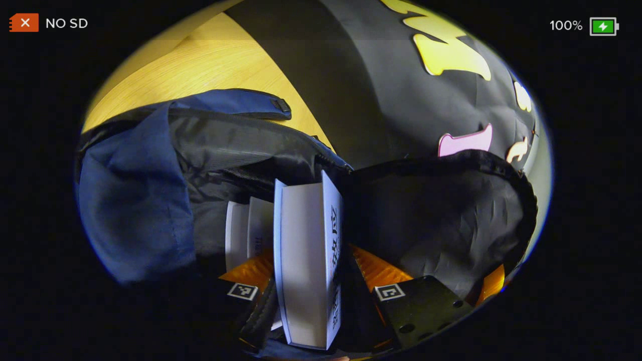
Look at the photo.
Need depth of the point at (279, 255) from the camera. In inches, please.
3.3 inches.
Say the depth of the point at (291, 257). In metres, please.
0.083 metres.
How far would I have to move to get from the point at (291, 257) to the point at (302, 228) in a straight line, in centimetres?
2.2 centimetres.
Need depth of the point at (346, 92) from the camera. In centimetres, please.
31.6 centimetres.
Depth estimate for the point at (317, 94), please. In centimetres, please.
33.3 centimetres.
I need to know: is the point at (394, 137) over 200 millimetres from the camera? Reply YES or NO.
YES.
